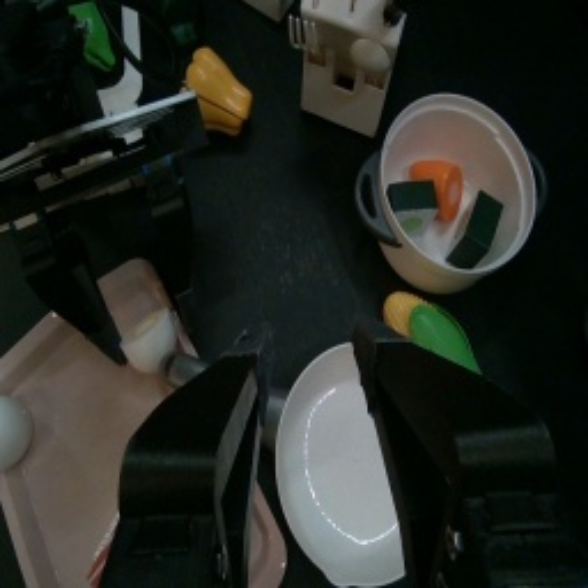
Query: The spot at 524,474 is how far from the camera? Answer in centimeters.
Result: 7.1 cm
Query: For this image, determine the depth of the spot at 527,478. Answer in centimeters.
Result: 7.1 cm
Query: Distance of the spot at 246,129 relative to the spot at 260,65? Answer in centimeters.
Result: 6.2 cm
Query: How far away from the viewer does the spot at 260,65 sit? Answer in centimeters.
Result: 36.7 cm
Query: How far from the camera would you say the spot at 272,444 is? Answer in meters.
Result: 0.257 m
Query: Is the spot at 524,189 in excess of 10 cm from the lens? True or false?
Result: True
